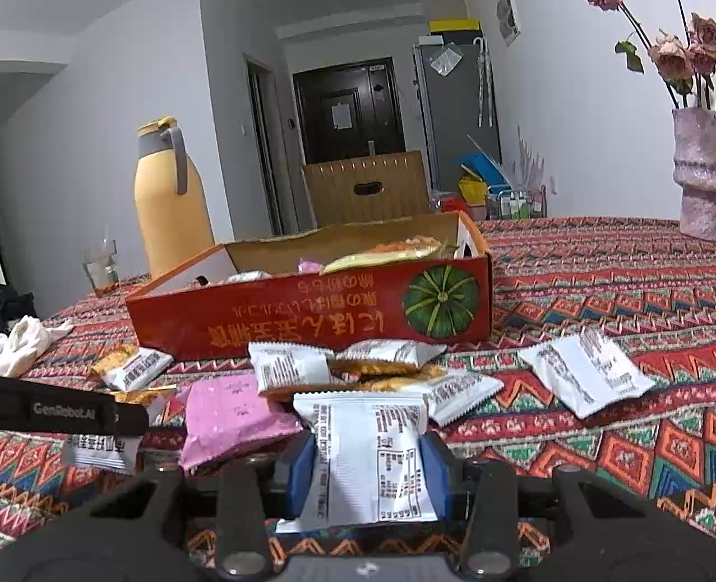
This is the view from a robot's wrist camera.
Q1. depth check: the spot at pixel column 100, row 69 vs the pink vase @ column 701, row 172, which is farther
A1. the spot at pixel column 100, row 69

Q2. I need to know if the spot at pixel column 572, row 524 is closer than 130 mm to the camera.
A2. yes

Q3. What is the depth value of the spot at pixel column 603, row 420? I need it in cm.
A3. 19.6 cm

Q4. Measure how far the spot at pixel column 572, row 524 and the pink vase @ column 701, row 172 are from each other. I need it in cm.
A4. 75.4 cm

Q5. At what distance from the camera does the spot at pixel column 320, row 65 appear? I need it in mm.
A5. 4424 mm

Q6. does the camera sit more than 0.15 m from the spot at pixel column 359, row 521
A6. no

